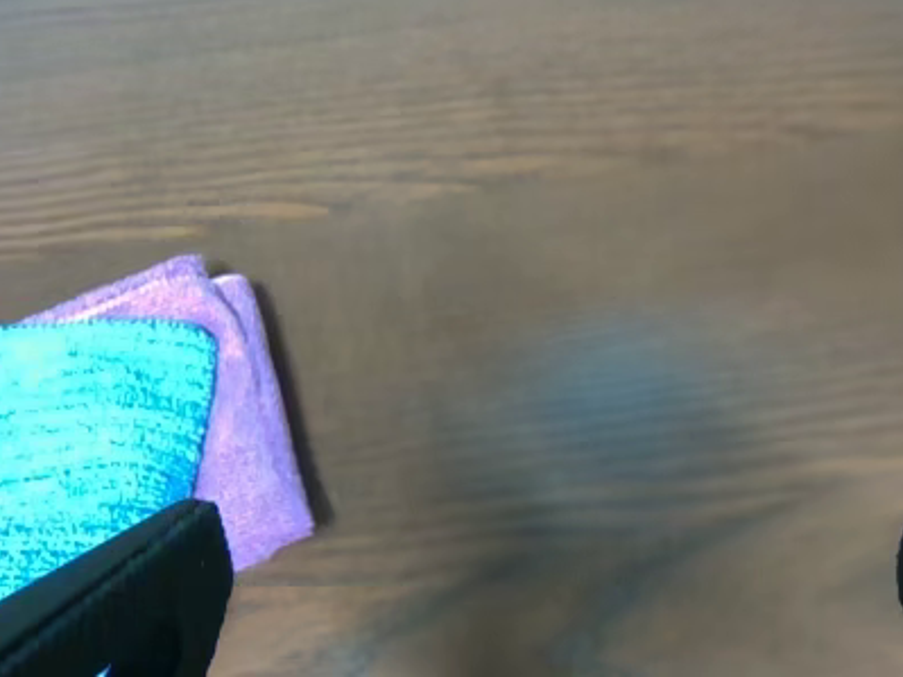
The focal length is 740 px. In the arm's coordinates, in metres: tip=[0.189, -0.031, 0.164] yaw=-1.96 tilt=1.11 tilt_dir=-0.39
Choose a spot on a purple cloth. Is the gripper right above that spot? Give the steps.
Purple cloth: pixel (252, 483)
Spot straight below the gripper: below the image
Gap right in the image ≈ -0.101 m
Gap up in the image ≈ 0.064 m
Image right, in the arm's axes = (cos(yaw), sin(yaw)) = (cos(-1.96), sin(-1.96)) = (-0.379, -0.925)
Image up, in the arm's axes = (-sin(yaw), cos(yaw)) = (0.925, -0.379)
Move = gap right × image right + gap up × image up = -0.101 × (-0.379, -0.925) + 0.064 × (0.925, -0.379) = (0.097, 0.069) m
New position = tip + move = (0.189, -0.031) + (0.097, 0.069) = (0.286, 0.038) m
Length of the move = √(0.097² + 0.069²) = 0.119 m
Lined up (within 0.02 m)? 0.119 ≥ 0.02, so no
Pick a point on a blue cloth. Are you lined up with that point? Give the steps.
Blue cloth: pixel (14, 431)
Spot straight below the gripper: below the image
Gap right in the image ≈ -0.170 m
Gap up in the image ≈ 0.069 m
Image right, in the arm's axes = (cos(yaw), sin(yaw)) = (cos(-1.96), sin(-1.96)) = (-0.379, -0.925)
Image up, in the arm's axes = (-sin(yaw), cos(yaw)) = (0.925, -0.379)
Move = gap right × image right + gap up × image up = -0.170 × (-0.379, -0.925) + 0.069 × (0.925, -0.379) = (0.128, 0.131) m
New position = tip + move = (0.189, -0.031) + (0.128, 0.131) = (0.317, 0.100) m
Length of the move = √(0.128² + 0.131²) = 0.183 m
Lined up (within 0.02 m)? 0.183 ≥ 0.02, so no
